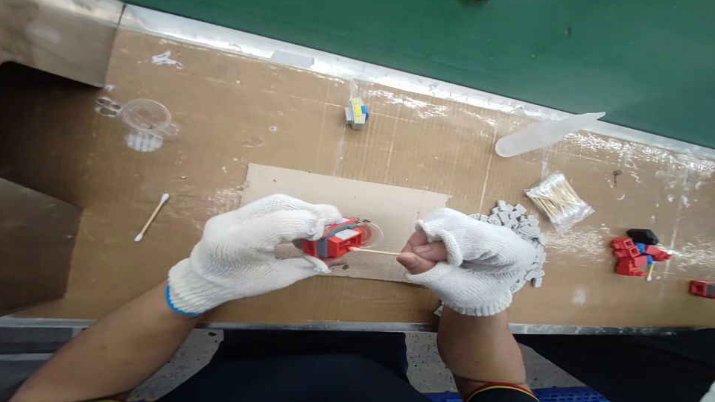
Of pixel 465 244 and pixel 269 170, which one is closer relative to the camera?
pixel 465 244

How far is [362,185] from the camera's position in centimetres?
28.7

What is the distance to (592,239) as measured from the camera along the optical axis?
14.42 inches

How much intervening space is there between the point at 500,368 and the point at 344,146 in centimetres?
37.5

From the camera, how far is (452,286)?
0.489 feet

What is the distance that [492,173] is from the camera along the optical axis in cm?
33.2

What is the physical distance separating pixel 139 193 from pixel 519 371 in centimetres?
49.4

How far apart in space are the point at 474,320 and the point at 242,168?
1.027 ft

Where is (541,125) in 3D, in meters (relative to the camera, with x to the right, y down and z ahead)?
(0.203, -0.109, 0.282)

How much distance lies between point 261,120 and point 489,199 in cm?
31.2

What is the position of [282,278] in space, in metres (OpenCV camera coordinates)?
(-0.057, 0.078, 0.165)

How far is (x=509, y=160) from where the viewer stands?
339 mm

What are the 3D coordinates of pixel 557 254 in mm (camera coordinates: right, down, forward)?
(297, 106, 344)

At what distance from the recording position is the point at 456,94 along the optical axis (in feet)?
1.09

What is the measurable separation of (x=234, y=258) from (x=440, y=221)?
0.14 metres

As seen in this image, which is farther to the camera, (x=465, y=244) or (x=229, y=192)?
(x=229, y=192)

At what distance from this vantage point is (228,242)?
0.13 meters

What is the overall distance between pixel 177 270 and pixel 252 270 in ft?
0.23

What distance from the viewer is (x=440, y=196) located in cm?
30.4

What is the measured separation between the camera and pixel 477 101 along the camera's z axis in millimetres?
340
